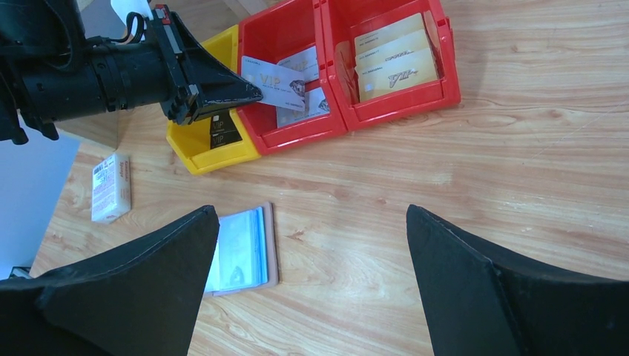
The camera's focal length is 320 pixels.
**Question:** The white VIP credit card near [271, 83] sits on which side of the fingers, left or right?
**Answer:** Left

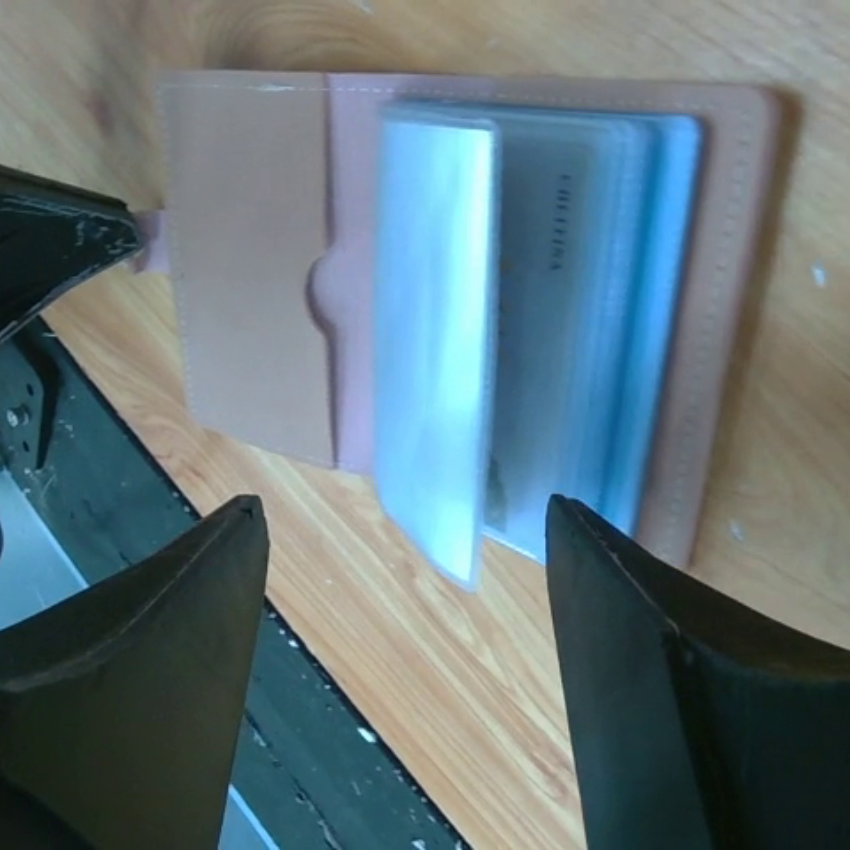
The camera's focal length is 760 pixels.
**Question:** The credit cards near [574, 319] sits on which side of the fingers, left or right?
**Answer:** Right

